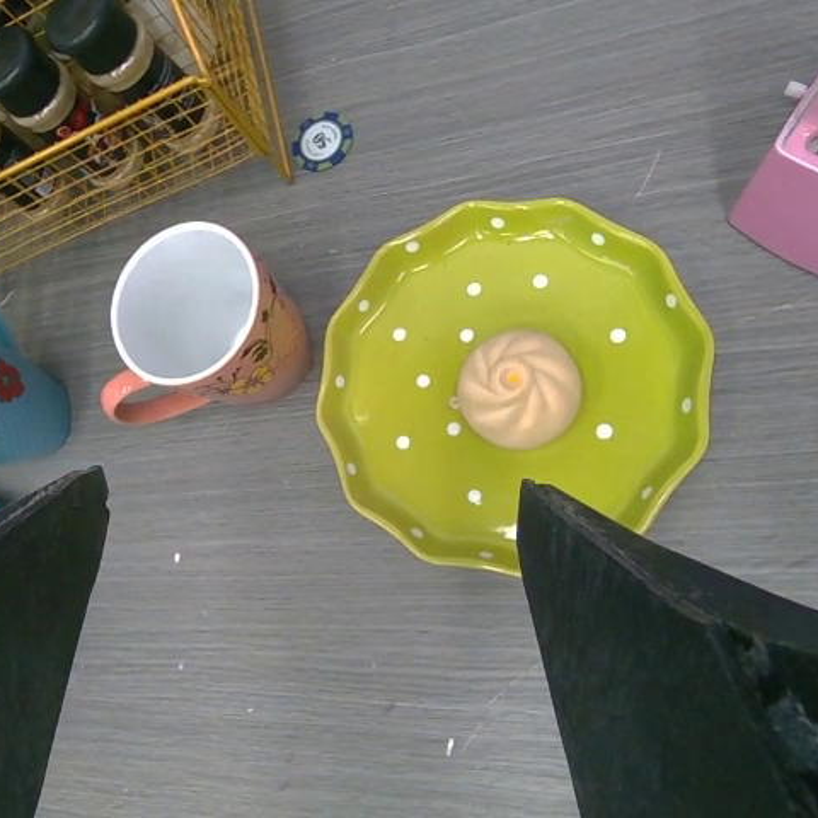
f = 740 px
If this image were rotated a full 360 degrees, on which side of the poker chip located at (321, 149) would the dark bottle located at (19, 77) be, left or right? left
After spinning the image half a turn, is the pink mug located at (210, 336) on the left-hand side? no
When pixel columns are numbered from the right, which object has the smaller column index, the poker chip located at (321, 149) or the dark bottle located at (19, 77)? the poker chip
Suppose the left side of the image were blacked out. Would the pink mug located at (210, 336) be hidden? yes
